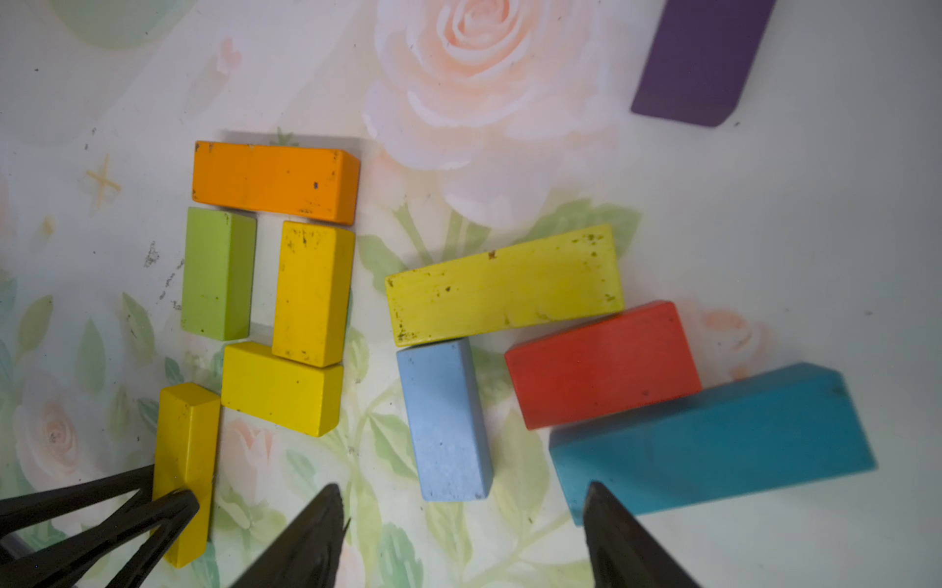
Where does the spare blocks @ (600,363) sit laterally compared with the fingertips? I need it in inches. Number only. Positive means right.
+1.9
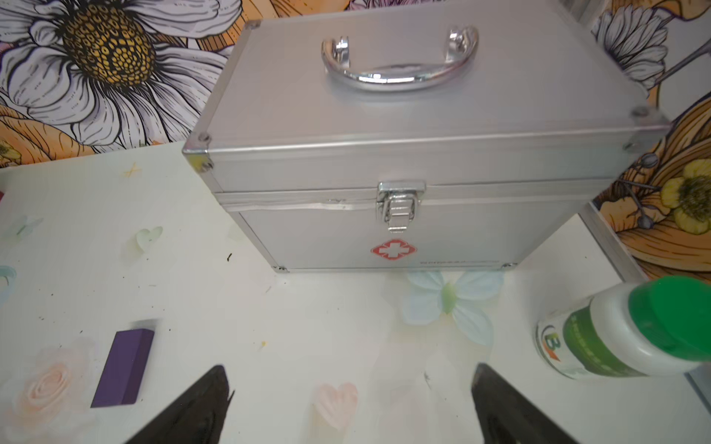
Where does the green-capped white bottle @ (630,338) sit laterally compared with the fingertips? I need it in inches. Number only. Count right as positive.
+6.3
